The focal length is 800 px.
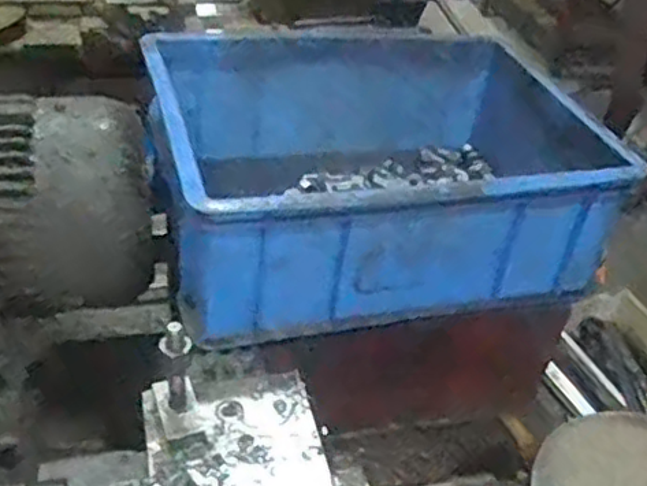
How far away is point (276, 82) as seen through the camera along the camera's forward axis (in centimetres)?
87.0

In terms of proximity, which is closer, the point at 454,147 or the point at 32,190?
the point at 32,190

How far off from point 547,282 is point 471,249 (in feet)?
0.322

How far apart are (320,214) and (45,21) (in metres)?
0.844

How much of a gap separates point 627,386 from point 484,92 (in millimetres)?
362

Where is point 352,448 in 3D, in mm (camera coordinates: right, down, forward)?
(29, 203, 785)

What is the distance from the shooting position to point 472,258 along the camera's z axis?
690mm

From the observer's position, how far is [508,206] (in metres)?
0.657

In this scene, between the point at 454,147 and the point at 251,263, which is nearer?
the point at 251,263

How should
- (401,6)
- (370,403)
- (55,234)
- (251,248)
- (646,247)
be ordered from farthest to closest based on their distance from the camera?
(646,247) → (401,6) → (370,403) → (55,234) → (251,248)

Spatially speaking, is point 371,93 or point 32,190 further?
point 371,93

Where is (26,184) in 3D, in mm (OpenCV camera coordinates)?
(-240, -48, 657)

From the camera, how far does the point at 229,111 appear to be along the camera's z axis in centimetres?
86.7

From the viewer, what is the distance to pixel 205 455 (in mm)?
526

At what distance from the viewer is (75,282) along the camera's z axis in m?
0.693

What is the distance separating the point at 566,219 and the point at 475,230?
3.41 inches

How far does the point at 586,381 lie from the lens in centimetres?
87.6

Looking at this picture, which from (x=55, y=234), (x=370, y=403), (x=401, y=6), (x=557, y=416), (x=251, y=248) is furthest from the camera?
(x=401, y=6)

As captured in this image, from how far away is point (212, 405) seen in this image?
1.834 feet

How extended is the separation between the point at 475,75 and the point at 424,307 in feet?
1.049

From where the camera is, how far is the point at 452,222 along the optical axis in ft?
2.145

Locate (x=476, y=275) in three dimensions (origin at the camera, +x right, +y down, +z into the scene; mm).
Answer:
(136, 29, 705)

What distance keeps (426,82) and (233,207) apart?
1.313 feet
